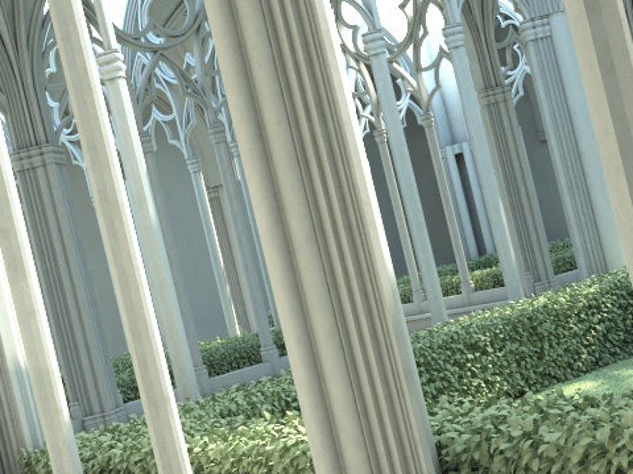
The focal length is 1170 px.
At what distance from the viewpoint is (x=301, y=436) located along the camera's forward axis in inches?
250

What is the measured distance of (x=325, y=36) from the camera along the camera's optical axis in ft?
16.9

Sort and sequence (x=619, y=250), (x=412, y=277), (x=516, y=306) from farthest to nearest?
(x=412, y=277)
(x=619, y=250)
(x=516, y=306)

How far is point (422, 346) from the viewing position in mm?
10638

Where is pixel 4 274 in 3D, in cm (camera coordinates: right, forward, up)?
(-251, 926, -30)

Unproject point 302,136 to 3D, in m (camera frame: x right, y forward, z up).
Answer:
(-0.06, 5.19, 0.44)

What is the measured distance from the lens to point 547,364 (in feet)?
38.9

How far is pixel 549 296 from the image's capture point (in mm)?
12246

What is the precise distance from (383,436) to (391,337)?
44 centimetres

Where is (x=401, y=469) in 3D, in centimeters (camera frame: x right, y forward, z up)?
(37, 511, -102)

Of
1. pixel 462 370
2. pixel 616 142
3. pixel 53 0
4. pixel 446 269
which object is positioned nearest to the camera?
pixel 616 142

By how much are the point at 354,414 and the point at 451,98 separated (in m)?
28.5

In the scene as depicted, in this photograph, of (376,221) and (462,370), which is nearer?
(376,221)

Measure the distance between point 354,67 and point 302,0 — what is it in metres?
18.5

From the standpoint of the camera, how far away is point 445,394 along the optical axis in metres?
10.9

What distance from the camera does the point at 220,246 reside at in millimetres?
27080

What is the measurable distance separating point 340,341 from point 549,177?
3159cm

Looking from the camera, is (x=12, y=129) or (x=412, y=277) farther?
(x=412, y=277)

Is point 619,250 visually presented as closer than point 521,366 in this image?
No

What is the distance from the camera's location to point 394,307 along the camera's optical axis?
5.15 m

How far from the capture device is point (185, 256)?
3147 centimetres

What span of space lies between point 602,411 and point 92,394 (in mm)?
10514

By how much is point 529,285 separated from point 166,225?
754cm
